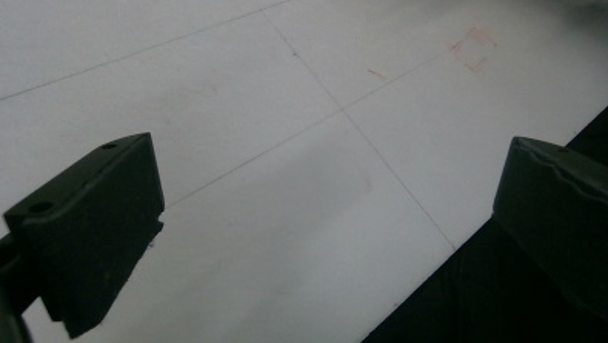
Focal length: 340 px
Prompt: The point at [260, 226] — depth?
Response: 0.172 m

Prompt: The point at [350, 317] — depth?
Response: 0.163 m

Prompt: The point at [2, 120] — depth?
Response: 0.166 m

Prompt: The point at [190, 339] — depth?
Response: 0.145 m

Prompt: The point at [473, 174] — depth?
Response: 0.215 m

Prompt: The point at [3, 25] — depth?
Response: 0.188 m

